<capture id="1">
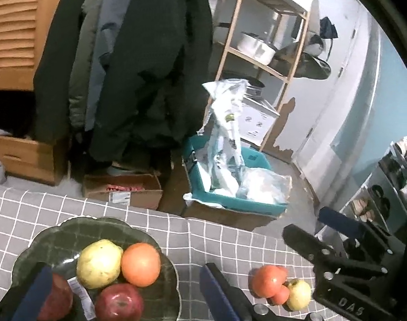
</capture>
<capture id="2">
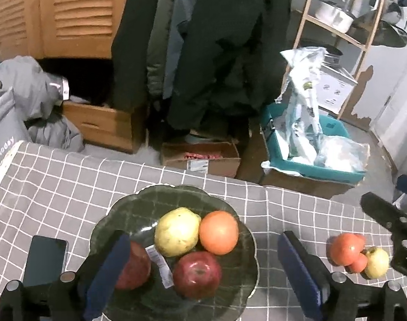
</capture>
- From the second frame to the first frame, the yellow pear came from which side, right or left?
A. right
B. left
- A.
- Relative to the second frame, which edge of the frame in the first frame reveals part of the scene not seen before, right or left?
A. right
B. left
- A.
